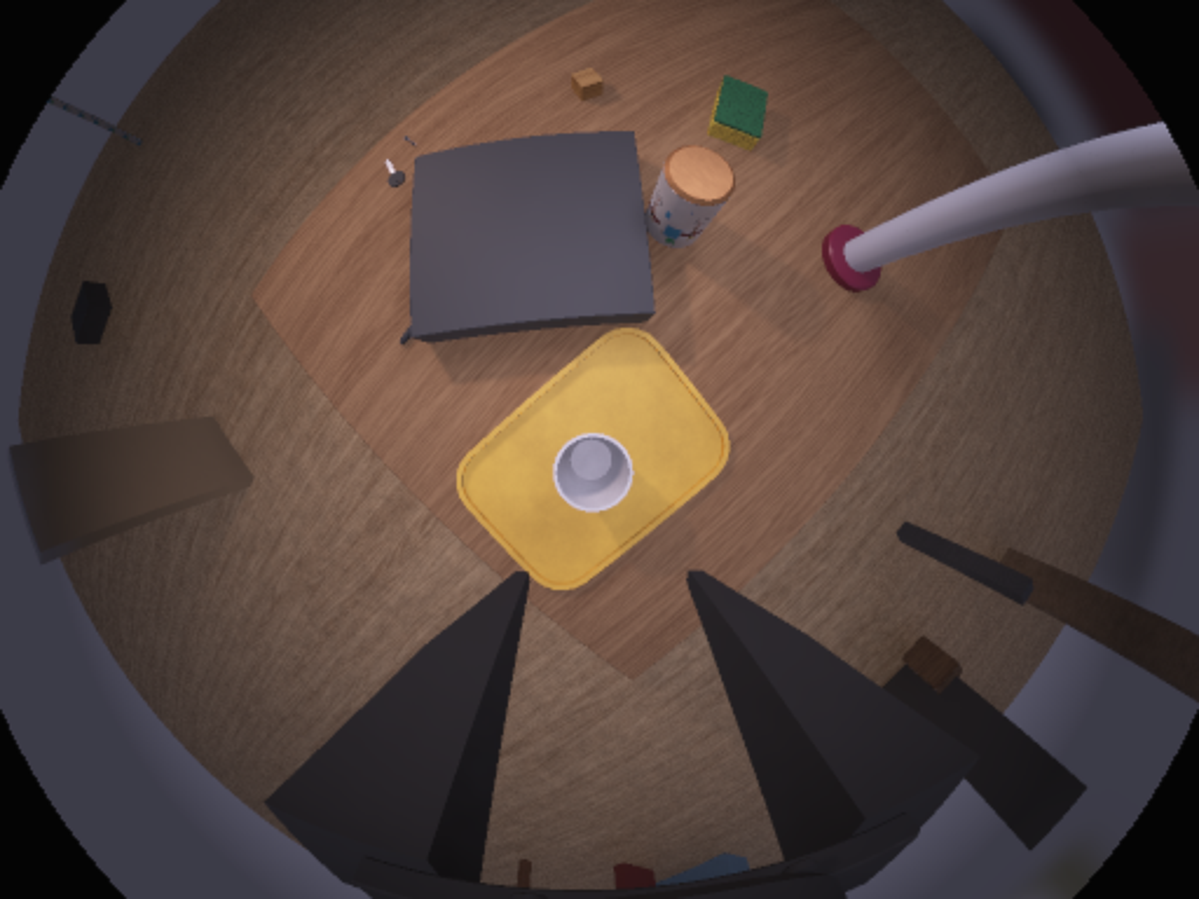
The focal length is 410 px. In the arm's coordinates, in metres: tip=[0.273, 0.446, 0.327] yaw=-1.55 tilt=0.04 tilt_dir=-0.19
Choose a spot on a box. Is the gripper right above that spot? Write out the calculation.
Box: at (528, 237)
Where the gripper would land: (591, 462)
Gap right in the image ≈ -0.067 m
Gap up in the image ≈ 0.229 m
Image right, in the arm's axes = (cos(yaw), sin(yaw)) = (cos(-1.55), sin(-1.55)) = (0.021, -1.000)
Image up, in the arm's axes = (-sin(yaw), cos(yaw)) = (1.000, 0.021)
Move = gap right × image right + gap up × image up = -0.067 × (0.021, -1.000) + 0.229 × (1.000, 0.021) = (0.228, 0.072) m
Goal = tip + move = (0.273, 0.446) + (0.228, 0.072) = (0.501, 0.518) m
Distance to move = √(0.228² + 0.072²) = 0.239 m
Lined up (within 0.02 m)? 0.239 ≥ 0.02, so no
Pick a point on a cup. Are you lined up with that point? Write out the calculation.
Cup: at (593, 471)
Where the gripper would land: (591, 462)
Gap right in the image ≈ 0.002 m
Gap up in the image ≈ -0.010 m
Image right, in the arm's axes = (cos(yaw), sin(yaw)) = (cos(-1.55), sin(-1.55)) = (0.021, -1.000)
Image up, in the arm's axes = (-sin(yaw), cos(yaw)) = (1.000, 0.021)
Move = gap right × image right + gap up × image up = 0.002 × (0.021, -1.000) + (-0.010) × (1.000, 0.021) = (-0.010, -0.002) m
Goal = tip + move = (0.273, 0.446) + (-0.010, -0.002) = (0.263, 0.444) m
Distance to move = √((-0.010)² + (-0.002)²) = 0.010 m
Lined up (within 0.02 m)? 0.010 < 0.02, so yes
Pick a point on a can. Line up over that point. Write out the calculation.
Can: at (689, 195)
Where the gripper would land: (591, 462)
Gap right in the image ≈ 0.076 m
Gap up in the image ≈ 0.247 m
Image right, in the arm's axes = (cos(yaw), sin(yaw)) = (cos(-1.55), sin(-1.55)) = (0.021, -1.000)
Image up, in the arm's axes = (-sin(yaw), cos(yaw)) = (1.000, 0.021)
Move = gap right × image right + gap up × image up = 0.076 × (0.021, -1.000) + 0.247 × (1.000, 0.021) = (0.249, -0.071) m
Goal = tip + move = (0.273, 0.446) + (0.249, -0.071) = (0.522, 0.375) m
Distance to move = √(0.249² + (-0.071)²) = 0.259 m
Lined up before the move (within 0.02 m)? 0.259 ≥ 0.02, so no
